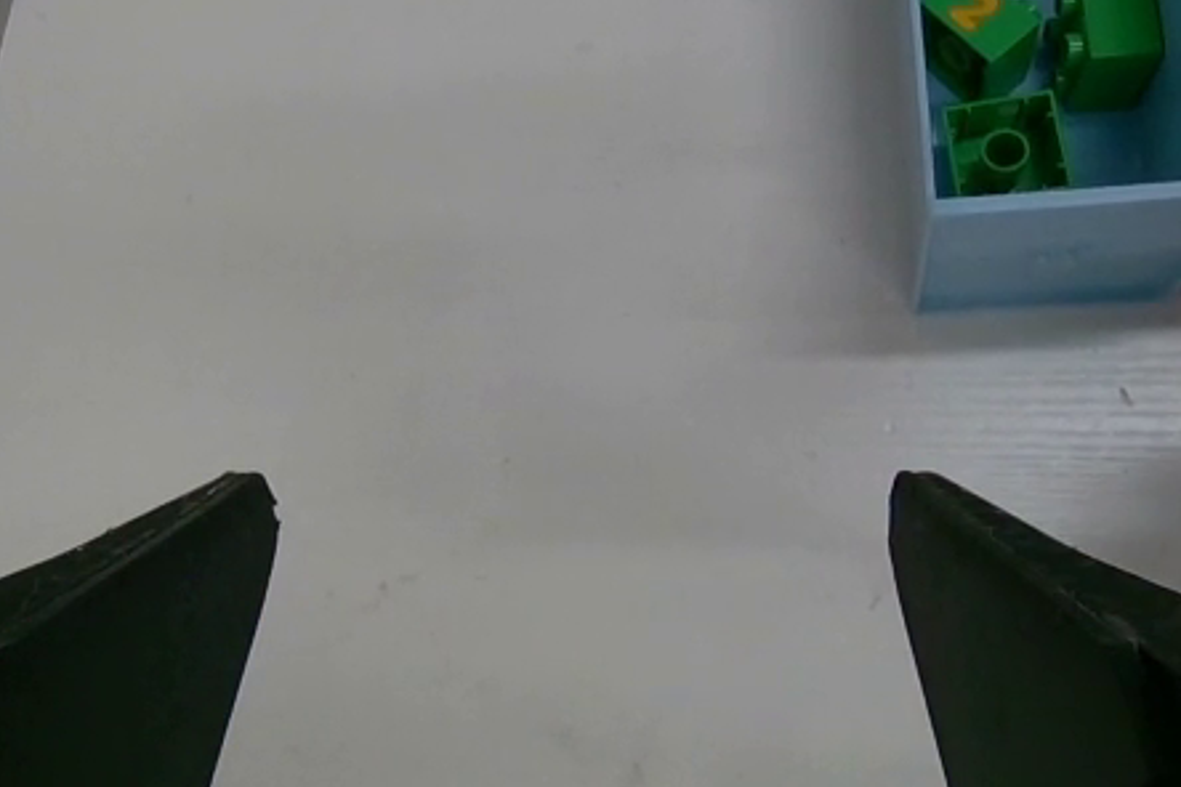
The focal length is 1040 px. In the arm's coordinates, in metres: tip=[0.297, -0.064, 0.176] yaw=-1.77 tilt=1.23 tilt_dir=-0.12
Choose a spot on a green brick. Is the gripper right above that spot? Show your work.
Green brick: pixel (1105, 33)
Where the gripper would land: (711, 617)
Gap right in the image ~ 0.121 m
Gap up in the image ~ 0.153 m
Image right, in the arm's axes = (cos(yaw), sin(yaw)) = (cos(-1.77), sin(-1.77)) = (-0.198, -0.980)
Image up, in the arm's axes = (-sin(yaw), cos(yaw)) = (0.980, -0.198)
Move = gap right * image right + gap up * image up = 0.121 * (-0.198, -0.980) + 0.153 * (0.980, -0.198) = (0.126, -0.149) m
Goal = tip + move = (0.297, -0.064) + (0.126, -0.149) = (0.423, -0.213) m
Length of the move = sqrt(0.126**2 + (-0.149)**2) = 0.195 m
Lined up (within 0.02 m)? 0.195 >= 0.02, so no
